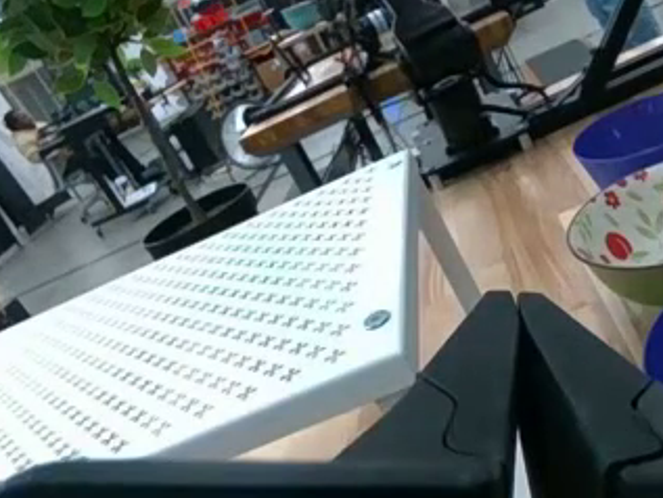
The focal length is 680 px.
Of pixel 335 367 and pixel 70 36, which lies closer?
pixel 335 367

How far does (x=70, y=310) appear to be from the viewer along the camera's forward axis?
0.45 m

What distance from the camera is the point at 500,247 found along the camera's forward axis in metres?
0.54

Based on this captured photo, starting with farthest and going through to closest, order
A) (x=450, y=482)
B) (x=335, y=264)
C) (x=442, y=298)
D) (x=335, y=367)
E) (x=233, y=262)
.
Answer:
(x=442, y=298), (x=233, y=262), (x=335, y=264), (x=335, y=367), (x=450, y=482)

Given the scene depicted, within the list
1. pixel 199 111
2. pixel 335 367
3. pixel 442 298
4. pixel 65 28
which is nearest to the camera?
pixel 335 367

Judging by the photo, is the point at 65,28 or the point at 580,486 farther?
the point at 65,28

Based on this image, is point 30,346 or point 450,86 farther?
point 450,86

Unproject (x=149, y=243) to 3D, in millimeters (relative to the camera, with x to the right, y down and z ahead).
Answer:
(-185, -7, 758)

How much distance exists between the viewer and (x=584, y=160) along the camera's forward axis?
1.611 ft

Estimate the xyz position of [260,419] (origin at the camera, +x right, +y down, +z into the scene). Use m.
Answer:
(-0.020, 0.051, 0.215)

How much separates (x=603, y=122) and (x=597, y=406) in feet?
1.73

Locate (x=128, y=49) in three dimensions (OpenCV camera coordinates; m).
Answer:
(-0.197, -0.199, 0.711)

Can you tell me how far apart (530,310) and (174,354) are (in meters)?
0.22

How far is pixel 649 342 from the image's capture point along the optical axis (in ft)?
0.94

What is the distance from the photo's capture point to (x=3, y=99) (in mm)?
3868

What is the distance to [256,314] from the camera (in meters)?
0.28

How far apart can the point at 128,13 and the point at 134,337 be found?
44.6 cm

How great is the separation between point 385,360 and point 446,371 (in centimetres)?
12.8

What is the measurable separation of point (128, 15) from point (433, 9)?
0.976 feet

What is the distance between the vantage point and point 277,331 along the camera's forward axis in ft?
0.85

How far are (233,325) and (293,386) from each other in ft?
0.26

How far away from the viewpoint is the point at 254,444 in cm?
21.8

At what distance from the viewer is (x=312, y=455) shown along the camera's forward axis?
0.43 meters
